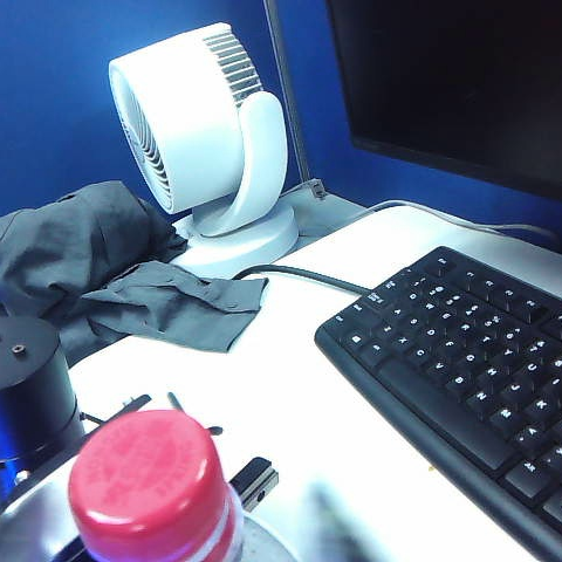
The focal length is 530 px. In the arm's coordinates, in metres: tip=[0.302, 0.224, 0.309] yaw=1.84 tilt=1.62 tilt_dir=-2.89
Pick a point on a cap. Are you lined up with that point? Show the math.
Cap: at (149, 480)
Where the gripper would land, going straight down: (201, 538)
Offset right in the picture ≈ -0.010 m
Offset up in the picture ≈ 0.010 m
Picture right, in the arm's axes = (cos(yaw), sin(yaw)) = (cos(1.84), sin(1.84)) = (-0.266, 0.964)
Picture up, in the arm's axes = (-sin(yaw), cos(yaw)) = (-0.964, -0.266)
Move = offset right × picture right + offset up × picture up = -0.010 × (-0.266, 0.964) + 0.010 × (-0.964, -0.266) = (-0.007, -0.012) m
New position = tip + move = (0.302, 0.224) + (-0.007, -0.012) = (0.295, 0.212) m
Distance to move = √((-0.007)² + (-0.012)²) = 0.014 m
Lined up (within 0.02 m)? 0.014 < 0.02, so yes
